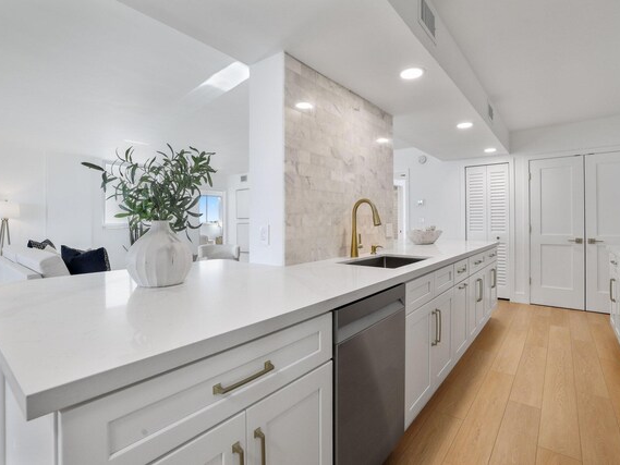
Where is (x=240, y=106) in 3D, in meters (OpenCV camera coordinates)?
(-0.74, -1.36, 3.60)

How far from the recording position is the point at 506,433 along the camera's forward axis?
1714 millimetres

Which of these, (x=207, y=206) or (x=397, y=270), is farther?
(x=207, y=206)

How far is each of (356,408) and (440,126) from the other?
2.79m

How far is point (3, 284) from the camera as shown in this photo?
4.22 feet

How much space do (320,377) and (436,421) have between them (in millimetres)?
1200

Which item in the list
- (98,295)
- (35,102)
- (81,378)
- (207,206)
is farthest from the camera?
(207,206)

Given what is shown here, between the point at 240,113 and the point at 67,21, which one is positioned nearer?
the point at 67,21

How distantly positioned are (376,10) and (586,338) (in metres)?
3.45

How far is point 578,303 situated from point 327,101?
4.08 m

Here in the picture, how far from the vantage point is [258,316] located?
85 cm

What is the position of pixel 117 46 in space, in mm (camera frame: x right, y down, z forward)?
(-1354, -1312, 2376)

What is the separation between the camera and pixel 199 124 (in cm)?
425

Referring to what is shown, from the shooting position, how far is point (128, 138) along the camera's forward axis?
4.98 metres

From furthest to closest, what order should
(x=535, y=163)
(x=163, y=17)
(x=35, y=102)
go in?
(x=535, y=163) → (x=35, y=102) → (x=163, y=17)

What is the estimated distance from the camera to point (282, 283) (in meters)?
1.31

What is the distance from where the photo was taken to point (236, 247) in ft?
15.8

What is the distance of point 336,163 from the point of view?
220 centimetres

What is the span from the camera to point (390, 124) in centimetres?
286

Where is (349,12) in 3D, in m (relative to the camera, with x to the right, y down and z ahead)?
(0.17, -0.96, 1.45)

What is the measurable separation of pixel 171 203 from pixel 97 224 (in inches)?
240

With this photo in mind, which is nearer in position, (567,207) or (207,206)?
(567,207)

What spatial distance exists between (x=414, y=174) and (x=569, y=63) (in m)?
2.85
